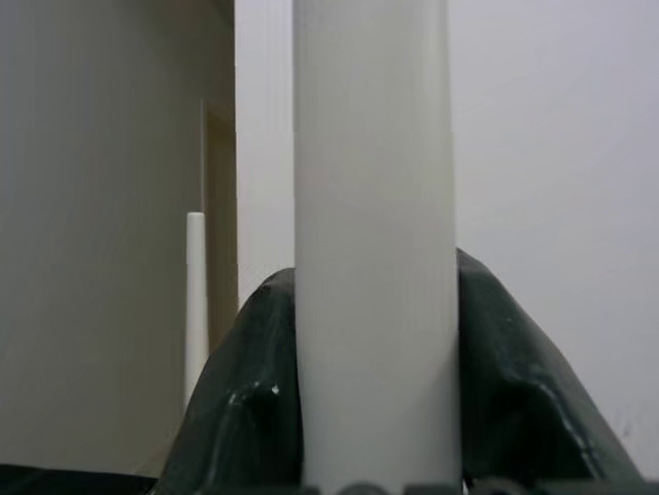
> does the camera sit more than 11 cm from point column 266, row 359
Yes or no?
No.
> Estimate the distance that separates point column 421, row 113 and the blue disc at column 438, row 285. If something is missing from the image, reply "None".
None
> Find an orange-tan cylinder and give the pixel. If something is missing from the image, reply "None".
None
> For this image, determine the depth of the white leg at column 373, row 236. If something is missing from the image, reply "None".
6.1 cm.
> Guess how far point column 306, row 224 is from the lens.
6.7 cm.
